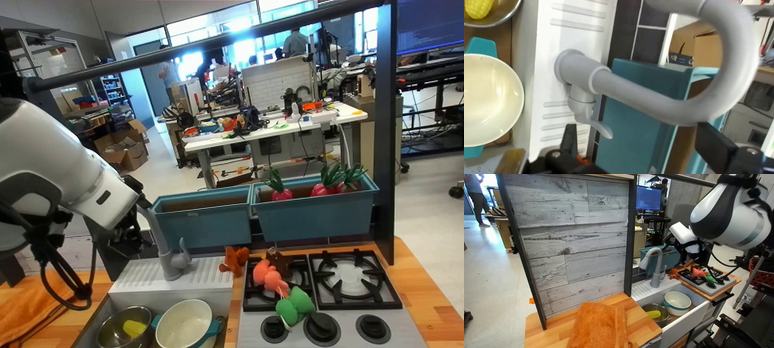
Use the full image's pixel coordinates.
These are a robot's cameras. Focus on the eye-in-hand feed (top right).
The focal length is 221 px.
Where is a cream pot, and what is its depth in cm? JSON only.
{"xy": [469, 101], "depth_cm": 31.8}
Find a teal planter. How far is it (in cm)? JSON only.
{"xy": [626, 149], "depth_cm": 28.9}
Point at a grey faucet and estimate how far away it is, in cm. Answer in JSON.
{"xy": [644, 92], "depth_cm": 20.3}
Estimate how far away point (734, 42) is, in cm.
14.6
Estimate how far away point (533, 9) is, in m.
0.269
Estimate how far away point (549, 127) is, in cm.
32.5
